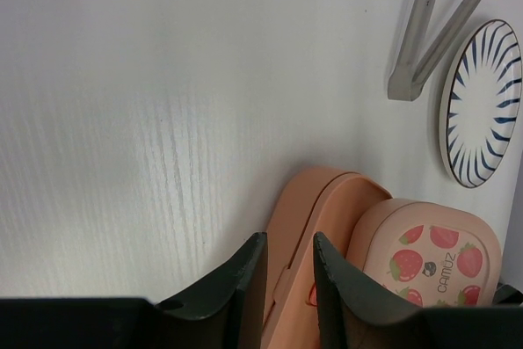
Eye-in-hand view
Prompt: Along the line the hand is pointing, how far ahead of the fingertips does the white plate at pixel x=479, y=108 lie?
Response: About 0.291 m.

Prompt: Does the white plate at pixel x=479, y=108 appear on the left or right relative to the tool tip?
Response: Should be right.

